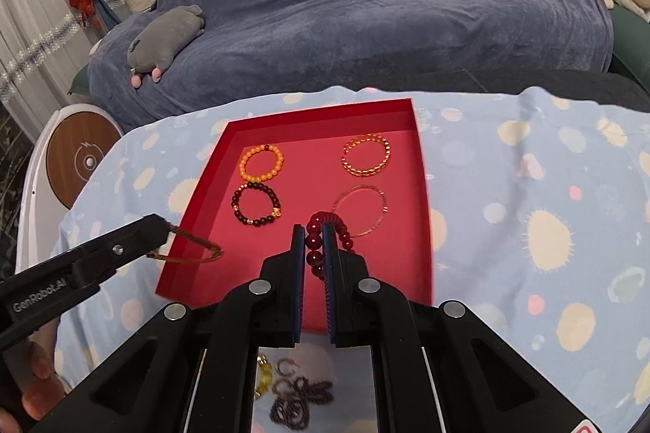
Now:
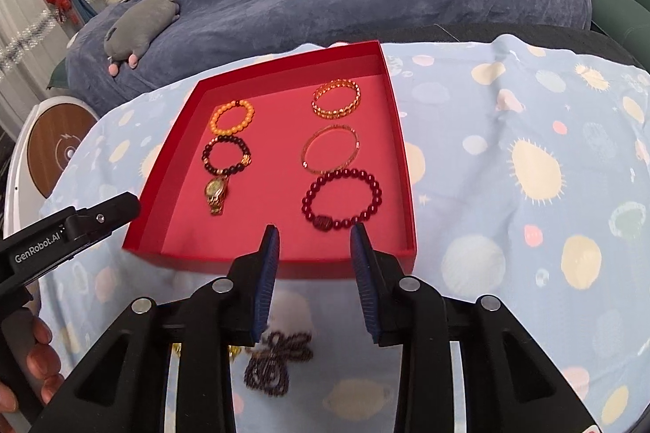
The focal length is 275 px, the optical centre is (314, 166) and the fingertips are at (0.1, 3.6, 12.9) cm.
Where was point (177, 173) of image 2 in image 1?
[207, 216]
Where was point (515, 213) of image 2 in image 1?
[523, 284]
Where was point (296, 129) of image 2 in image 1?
[325, 184]
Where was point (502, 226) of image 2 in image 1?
[510, 296]
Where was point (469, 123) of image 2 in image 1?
[490, 189]
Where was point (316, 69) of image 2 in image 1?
[348, 121]
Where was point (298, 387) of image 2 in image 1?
[317, 424]
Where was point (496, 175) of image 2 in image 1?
[511, 248]
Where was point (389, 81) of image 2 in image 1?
[418, 138]
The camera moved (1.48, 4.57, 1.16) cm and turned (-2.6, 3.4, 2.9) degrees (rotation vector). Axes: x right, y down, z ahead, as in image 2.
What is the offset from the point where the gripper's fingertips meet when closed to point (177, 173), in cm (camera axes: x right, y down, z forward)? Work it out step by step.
Match in image 1: (207, 216)
Lens distortion: too large to triangulate
Depth: about 28.6 cm
Right of the camera: about -15.6 cm
Down from the camera: about 0.8 cm
Offset = (right, down, depth) - fingertips = (-15.6, 0.8, 28.6) - (0.1, 3.6, 12.9) = (-15.7, -2.8, 15.7) cm
If I closed now, would that point be between the fingertips? no
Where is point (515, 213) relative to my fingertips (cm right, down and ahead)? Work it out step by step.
Match in image 1: (523, 284)
Lens distortion: too large to triangulate
Depth: about 16.7 cm
Right of the camera: about 15.4 cm
Down from the camera: about 3.6 cm
Offset = (right, down, depth) - fingertips = (15.4, 3.6, 16.7) - (0.1, 3.6, 12.9) = (15.3, 0.0, 3.8) cm
If I closed now, would that point be between the fingertips? no
